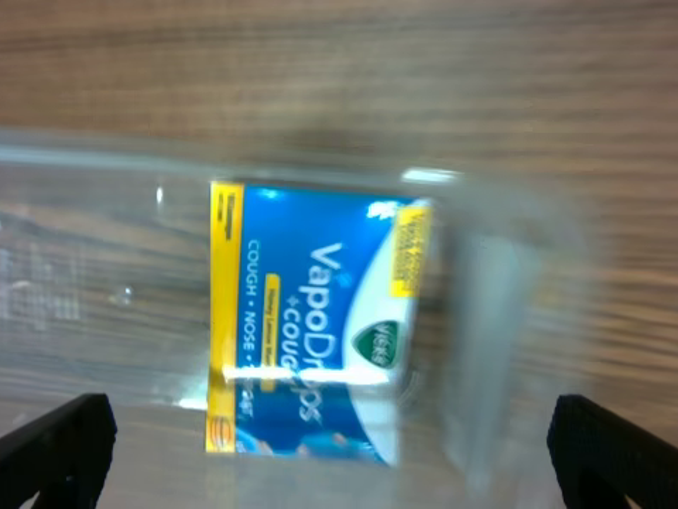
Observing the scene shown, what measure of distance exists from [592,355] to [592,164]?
0.090 metres

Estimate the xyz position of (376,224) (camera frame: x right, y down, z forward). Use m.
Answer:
(0.014, -0.011, 0.171)

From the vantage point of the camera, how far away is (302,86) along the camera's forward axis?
200mm

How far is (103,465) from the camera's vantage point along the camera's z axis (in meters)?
0.092

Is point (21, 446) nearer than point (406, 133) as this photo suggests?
Yes

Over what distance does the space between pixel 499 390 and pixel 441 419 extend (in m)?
0.031

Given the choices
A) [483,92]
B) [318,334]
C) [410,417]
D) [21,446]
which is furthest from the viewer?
[410,417]

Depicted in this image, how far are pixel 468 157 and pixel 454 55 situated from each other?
0.044 meters

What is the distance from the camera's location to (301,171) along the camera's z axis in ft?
0.677

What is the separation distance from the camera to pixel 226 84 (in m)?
0.200

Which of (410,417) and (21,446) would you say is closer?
(21,446)

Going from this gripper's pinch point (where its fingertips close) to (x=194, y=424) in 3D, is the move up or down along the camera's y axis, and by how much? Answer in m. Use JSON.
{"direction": "down", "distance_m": 0.051}

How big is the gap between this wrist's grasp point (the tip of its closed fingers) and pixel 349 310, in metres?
0.082

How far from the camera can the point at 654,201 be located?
0.685 feet

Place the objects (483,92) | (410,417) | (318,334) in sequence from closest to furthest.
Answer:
(318,334) → (483,92) → (410,417)

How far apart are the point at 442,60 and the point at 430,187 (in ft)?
0.179

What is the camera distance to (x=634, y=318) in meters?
0.218

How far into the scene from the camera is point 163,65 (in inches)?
7.81

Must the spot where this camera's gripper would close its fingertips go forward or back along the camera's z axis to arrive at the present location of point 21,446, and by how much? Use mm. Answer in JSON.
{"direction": "back", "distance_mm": 26}

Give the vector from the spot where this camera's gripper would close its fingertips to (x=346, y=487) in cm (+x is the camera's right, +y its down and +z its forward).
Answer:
(0.7, 8.4, 13.9)

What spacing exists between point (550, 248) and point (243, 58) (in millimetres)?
162

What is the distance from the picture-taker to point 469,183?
0.680ft

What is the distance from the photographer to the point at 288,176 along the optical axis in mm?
207

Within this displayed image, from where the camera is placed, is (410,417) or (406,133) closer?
(406,133)

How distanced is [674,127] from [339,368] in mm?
179

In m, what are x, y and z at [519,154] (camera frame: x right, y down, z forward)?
(0.080, -0.044, 0.205)

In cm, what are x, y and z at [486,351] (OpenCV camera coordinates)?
(7.0, 4.6, 22.1)
